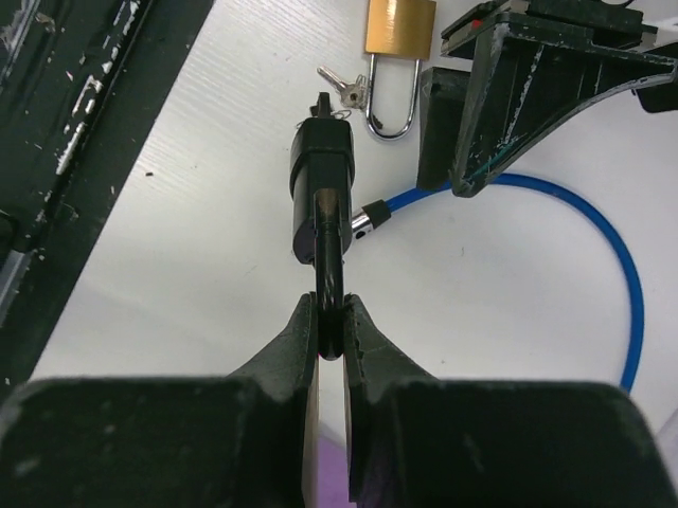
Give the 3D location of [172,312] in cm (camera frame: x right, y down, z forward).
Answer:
(-15.6, 5.4, 38.7)

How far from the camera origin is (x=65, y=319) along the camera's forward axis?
0.37m

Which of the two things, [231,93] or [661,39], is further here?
[231,93]

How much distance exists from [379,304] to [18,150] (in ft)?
1.11

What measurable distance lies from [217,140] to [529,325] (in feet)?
1.24

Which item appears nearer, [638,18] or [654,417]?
[638,18]

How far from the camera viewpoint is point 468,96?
0.21 m

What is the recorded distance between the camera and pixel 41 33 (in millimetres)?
308

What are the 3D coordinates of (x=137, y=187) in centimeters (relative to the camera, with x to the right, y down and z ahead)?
(-17.3, -5.8, 35.2)

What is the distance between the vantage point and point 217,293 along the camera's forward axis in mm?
389

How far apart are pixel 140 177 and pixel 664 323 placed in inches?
23.46

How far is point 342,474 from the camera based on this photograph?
0.07 metres

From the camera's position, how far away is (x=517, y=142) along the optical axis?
21.4cm

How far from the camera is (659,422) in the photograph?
0.53 metres

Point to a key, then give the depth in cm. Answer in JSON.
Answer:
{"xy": [331, 277], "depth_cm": 12.6}

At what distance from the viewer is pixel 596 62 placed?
0.20m

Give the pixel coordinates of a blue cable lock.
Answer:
[599,227]

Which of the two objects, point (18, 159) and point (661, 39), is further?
point (18, 159)

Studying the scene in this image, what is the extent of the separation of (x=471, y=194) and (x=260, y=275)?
0.23 m
